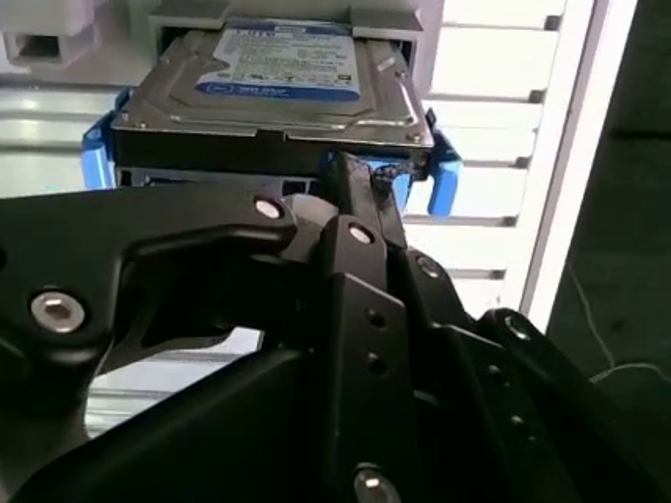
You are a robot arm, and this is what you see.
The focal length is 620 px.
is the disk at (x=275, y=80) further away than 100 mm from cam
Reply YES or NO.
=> YES
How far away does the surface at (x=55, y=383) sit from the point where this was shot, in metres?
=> approximately 0.068 m
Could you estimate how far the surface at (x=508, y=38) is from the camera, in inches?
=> approximately 12.9 in
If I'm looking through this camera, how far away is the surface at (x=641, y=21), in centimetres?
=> approximately 111.2 cm
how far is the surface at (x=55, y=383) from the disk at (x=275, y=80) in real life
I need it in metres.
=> approximately 0.176 m
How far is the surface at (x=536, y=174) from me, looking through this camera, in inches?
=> approximately 14.6 in
